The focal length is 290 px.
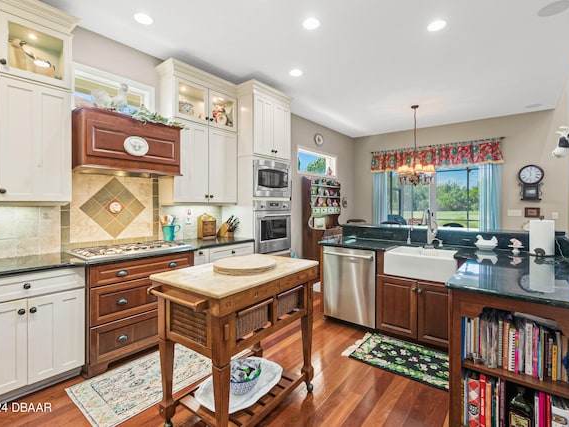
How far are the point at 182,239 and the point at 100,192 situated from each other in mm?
987

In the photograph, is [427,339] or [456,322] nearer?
[456,322]

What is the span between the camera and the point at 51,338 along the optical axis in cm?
210

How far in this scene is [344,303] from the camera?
125 inches

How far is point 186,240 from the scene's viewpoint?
3.46m

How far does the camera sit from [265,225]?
375cm

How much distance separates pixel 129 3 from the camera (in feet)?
7.79

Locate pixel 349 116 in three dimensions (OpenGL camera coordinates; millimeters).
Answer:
(1183, 1755, -5298)

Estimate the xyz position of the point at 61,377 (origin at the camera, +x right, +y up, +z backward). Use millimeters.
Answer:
(-1643, -1211, -2213)

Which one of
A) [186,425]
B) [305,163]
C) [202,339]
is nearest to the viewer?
[202,339]

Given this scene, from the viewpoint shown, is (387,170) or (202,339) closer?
(202,339)

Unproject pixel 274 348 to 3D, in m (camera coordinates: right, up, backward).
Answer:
(-0.09, -1.23, -2.69)

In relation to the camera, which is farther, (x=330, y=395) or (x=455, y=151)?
(x=455, y=151)

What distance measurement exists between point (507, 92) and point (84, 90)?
525 centimetres

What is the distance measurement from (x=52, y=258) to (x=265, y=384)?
6.15 ft

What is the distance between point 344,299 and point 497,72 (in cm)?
327

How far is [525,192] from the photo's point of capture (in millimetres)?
4982

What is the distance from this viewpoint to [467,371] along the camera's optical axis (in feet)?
5.32

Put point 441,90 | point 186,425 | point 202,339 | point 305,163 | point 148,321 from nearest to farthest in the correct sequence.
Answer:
point 202,339 → point 186,425 → point 148,321 → point 441,90 → point 305,163

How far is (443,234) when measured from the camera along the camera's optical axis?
302 cm

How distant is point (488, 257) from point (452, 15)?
2.04 meters

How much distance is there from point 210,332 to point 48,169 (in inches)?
76.4

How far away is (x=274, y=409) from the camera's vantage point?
6.26 ft
